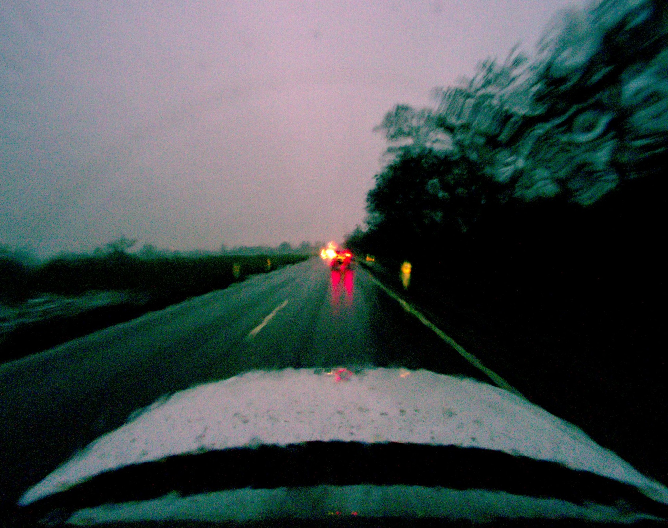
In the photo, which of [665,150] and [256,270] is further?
[256,270]

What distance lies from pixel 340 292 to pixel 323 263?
262cm

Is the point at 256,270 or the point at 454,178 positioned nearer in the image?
the point at 454,178

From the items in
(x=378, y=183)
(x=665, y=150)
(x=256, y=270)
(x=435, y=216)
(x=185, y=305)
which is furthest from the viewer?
(x=378, y=183)

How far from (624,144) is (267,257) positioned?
23647 mm

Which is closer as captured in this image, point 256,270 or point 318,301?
point 318,301

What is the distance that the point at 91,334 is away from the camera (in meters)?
6.66

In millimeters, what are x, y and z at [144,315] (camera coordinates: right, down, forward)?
(-5163, 1365, 8722)

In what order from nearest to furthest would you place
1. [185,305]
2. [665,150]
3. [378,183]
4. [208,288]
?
[665,150], [185,305], [208,288], [378,183]

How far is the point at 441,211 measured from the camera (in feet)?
82.3

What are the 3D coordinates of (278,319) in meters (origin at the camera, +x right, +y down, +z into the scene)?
(-1.29, 1.24, 7.33)

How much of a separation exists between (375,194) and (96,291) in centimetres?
2114

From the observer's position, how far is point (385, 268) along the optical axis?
43.0ft

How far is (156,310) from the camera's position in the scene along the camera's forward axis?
992cm

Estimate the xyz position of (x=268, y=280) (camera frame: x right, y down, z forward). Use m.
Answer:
(-5.68, 1.39, 27.27)

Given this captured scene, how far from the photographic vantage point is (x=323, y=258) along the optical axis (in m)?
25.6

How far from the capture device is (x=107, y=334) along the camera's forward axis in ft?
22.8

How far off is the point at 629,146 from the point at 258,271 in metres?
23.8

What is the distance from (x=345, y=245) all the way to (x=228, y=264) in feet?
32.9

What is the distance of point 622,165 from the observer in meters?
7.20

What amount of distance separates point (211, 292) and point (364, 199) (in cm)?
2106

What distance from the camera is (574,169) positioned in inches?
515

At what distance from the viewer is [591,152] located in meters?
8.17
